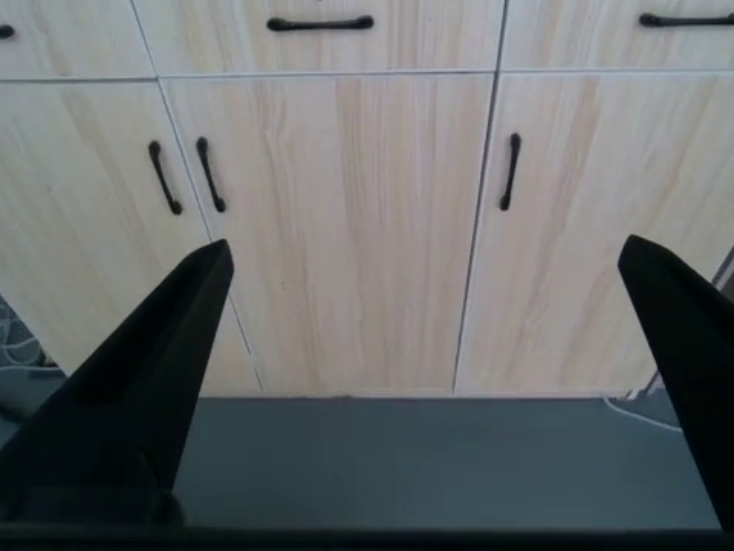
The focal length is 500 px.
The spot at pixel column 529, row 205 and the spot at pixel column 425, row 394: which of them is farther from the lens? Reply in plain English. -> The spot at pixel column 425, row 394 is further.
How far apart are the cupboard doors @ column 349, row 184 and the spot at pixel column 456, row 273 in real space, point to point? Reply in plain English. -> 10.0 inches
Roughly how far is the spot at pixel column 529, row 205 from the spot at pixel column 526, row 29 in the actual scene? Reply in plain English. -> About 10.3 inches, straight-line.
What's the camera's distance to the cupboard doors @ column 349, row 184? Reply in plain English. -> I'd say 28.4 inches.
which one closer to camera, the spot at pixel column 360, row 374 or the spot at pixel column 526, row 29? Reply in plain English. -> The closer one is the spot at pixel column 526, row 29.
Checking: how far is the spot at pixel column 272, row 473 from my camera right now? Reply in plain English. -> I'd estimate 42.2 inches.
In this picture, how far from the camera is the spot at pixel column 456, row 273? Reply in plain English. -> Its depth is about 33.5 inches.
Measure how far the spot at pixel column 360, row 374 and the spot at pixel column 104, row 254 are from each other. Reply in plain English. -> My estimate is 21.5 inches.
